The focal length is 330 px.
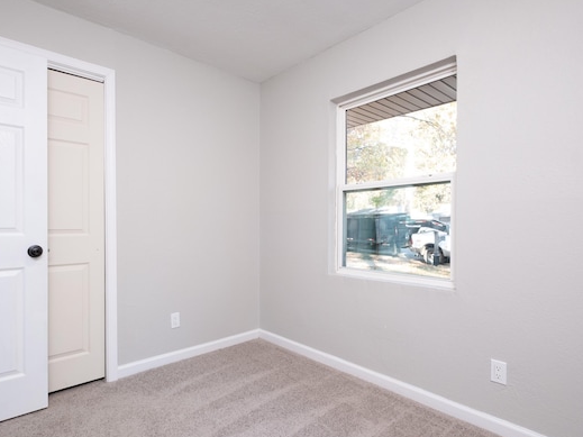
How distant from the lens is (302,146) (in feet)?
9.83

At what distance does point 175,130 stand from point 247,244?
126cm

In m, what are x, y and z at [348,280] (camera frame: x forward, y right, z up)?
(2.64, 0.44, -0.49)

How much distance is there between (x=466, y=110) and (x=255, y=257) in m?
2.20

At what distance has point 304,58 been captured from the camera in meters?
2.94

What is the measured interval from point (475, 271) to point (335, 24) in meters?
1.90

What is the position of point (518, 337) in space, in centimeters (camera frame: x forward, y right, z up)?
(184, 120, -63)

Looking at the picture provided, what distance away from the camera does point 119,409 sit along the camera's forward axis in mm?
1978

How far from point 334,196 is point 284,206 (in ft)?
1.79

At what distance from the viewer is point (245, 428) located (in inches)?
72.3

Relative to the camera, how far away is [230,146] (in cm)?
319

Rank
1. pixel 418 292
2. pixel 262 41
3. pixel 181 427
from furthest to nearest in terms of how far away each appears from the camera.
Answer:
pixel 262 41 → pixel 418 292 → pixel 181 427

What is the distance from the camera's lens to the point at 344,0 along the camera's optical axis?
219cm

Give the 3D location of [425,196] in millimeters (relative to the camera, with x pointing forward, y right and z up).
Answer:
(2325, 894, 150)

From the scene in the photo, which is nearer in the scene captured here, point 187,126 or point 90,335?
point 90,335

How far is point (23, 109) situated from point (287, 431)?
2.43 metres

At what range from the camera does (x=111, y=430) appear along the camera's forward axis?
1767 millimetres

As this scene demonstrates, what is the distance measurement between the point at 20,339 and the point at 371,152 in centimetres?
268

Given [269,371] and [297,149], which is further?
[297,149]

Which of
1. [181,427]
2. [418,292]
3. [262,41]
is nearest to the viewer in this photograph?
[181,427]

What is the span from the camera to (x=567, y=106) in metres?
1.73

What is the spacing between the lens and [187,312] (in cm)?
283
